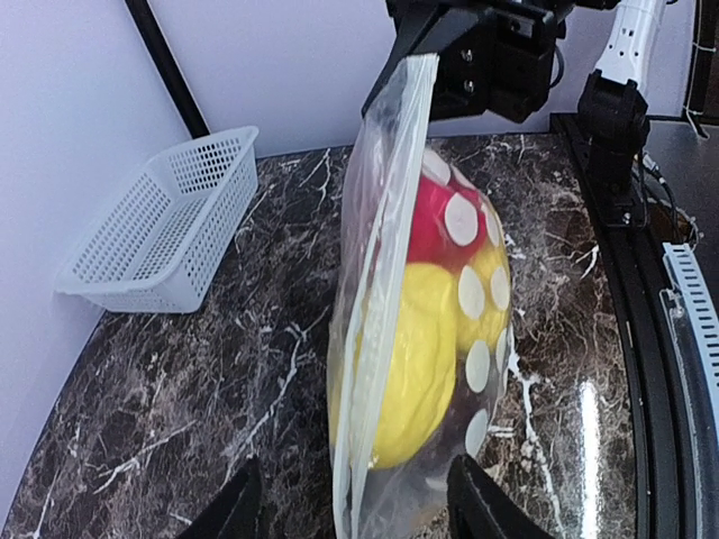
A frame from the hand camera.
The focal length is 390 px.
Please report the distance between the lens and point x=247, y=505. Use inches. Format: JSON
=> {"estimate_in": 3.0}
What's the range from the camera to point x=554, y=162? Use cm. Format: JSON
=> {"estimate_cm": 49.9}
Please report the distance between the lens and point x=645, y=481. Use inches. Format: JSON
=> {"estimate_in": 8.4}
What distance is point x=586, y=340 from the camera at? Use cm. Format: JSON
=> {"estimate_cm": 31.5}
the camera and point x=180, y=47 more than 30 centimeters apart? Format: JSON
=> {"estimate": true}
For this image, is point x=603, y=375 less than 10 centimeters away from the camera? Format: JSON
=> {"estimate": false}
